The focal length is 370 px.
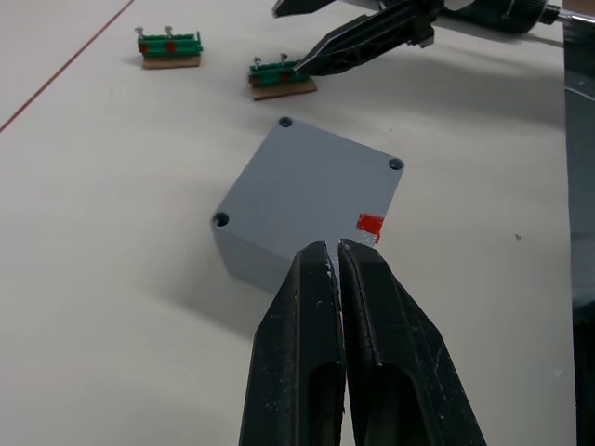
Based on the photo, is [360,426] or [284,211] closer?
[360,426]

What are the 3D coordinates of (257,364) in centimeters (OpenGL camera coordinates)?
(-0.7, -2.4, -6.1)

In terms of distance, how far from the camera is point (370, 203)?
168 millimetres

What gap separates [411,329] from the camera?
65 mm

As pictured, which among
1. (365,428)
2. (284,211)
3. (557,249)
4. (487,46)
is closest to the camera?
(365,428)

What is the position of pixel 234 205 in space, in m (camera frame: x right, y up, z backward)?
(-0.028, 0.007, -0.163)

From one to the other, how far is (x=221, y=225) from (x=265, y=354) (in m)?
0.111

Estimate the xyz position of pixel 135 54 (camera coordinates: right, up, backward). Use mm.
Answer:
(-132, 137, -294)

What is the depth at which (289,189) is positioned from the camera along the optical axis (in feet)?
0.556

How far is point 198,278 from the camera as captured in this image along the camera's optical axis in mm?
203

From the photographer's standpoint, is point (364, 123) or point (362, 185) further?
point (364, 123)

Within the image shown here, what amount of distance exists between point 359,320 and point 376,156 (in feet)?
0.425

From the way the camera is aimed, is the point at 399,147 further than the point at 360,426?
Yes

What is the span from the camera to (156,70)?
0.285 m

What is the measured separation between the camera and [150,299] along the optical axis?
19.7cm

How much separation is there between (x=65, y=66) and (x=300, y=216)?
25.0 centimetres

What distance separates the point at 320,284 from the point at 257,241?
0.086 m

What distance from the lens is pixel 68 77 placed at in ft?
0.908

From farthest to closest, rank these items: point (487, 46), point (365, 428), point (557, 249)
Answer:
1. point (487, 46)
2. point (557, 249)
3. point (365, 428)

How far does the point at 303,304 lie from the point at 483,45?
37.7cm

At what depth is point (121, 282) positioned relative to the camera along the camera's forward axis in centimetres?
20.0

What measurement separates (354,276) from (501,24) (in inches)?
14.58

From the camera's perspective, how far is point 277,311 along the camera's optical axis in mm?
71
